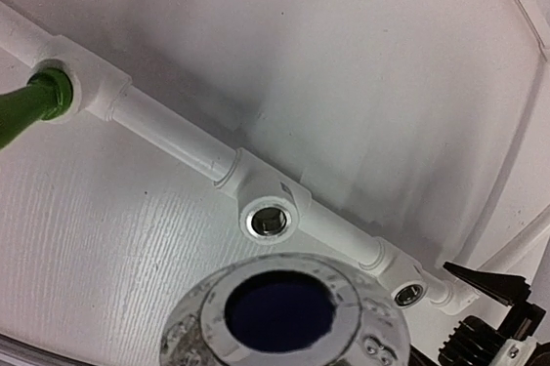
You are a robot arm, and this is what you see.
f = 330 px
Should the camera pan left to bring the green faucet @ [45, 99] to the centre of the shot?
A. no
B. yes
B
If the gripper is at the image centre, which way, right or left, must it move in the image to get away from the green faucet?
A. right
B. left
A
